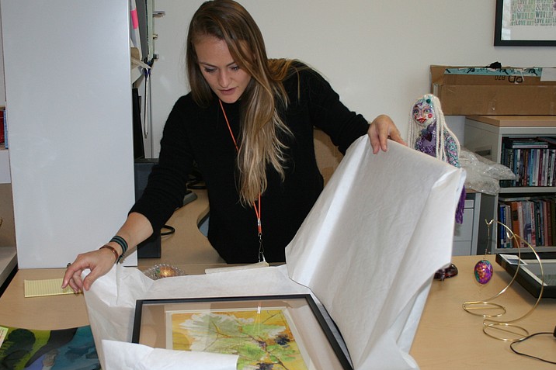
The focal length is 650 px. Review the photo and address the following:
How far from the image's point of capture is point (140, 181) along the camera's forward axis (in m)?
2.02

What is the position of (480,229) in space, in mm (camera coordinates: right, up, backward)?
(1041, -230, -3378)

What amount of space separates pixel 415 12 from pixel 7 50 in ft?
7.75

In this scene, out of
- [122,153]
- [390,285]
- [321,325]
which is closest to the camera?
[390,285]

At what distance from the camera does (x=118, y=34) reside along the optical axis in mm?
1640

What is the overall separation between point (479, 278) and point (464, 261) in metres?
0.25

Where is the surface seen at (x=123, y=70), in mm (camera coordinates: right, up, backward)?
(-394, 291, -1659)

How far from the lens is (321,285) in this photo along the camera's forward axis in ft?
4.18

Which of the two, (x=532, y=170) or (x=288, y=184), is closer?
(x=288, y=184)

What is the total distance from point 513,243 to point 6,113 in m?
2.60

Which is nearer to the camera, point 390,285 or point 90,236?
point 390,285

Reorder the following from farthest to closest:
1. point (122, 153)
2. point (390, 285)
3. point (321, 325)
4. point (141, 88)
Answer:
point (141, 88) > point (122, 153) > point (321, 325) > point (390, 285)

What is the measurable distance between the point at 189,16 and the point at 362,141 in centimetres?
211

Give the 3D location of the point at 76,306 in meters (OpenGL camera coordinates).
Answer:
(-0.46, -0.27, -1.44)

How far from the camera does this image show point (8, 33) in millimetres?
1592

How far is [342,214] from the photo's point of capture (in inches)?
50.7

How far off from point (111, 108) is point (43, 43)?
0.23 meters

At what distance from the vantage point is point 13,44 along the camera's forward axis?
5.24 feet

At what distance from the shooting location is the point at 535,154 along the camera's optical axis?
3.32m

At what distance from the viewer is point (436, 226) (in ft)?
3.05

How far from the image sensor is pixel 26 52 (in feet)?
5.28

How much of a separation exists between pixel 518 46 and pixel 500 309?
2.46 meters

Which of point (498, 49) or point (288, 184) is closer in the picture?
point (288, 184)
